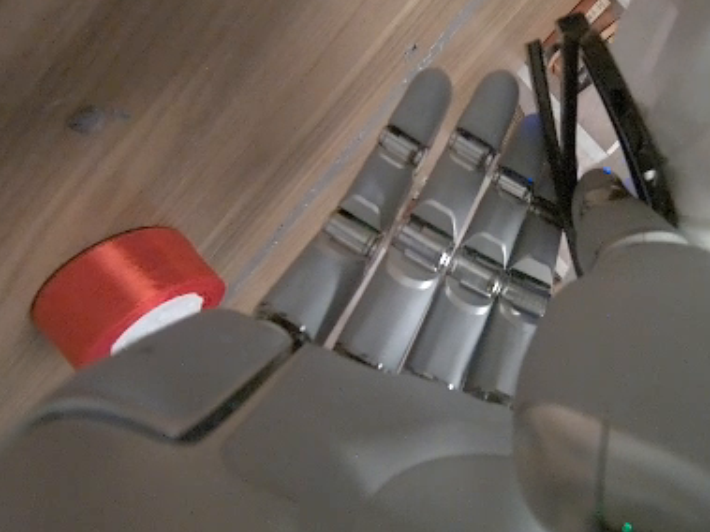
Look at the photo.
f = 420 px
the reel at (x=128, y=291) depth value (cm): 27
pixel (x=32, y=156) camera distance (cm): 21
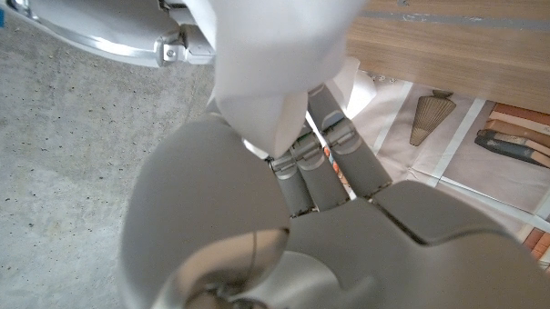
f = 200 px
pixel (x=441, y=170) depth value (cm): 48
pixel (x=153, y=28) camera distance (cm): 13
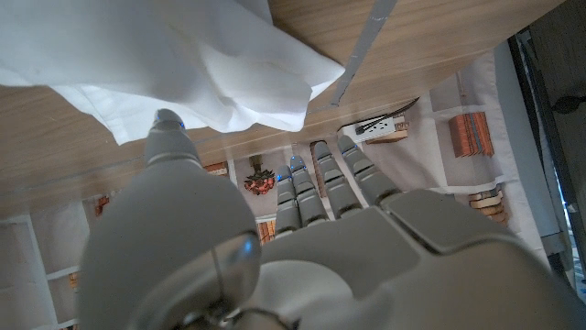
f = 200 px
pixel (x=298, y=18) depth value (cm): 14
pixel (x=328, y=67) camera distance (cm): 19
